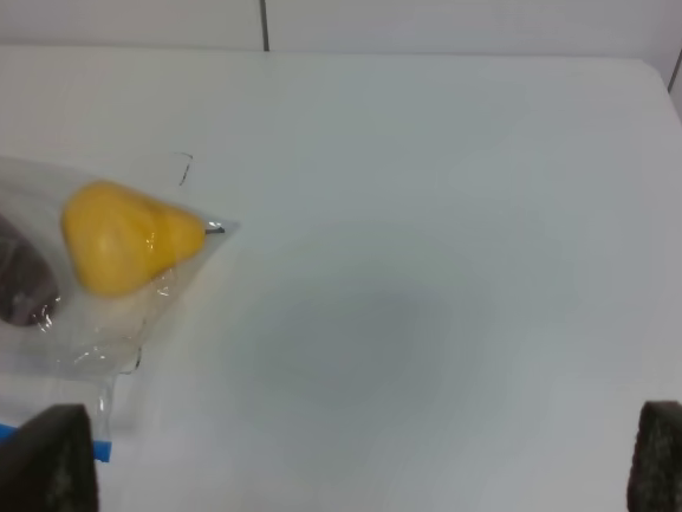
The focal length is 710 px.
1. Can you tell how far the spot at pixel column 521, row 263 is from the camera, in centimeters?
51.2 cm, roughly.
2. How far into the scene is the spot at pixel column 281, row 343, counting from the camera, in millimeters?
I'd say 468 mm.
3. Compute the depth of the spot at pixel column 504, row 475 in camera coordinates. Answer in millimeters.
It's 399 mm away.
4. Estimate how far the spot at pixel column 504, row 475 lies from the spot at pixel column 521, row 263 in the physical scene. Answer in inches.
~6.6 in
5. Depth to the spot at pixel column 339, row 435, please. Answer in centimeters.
41.9 cm, roughly.
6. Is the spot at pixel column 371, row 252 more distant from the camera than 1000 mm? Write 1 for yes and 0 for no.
0
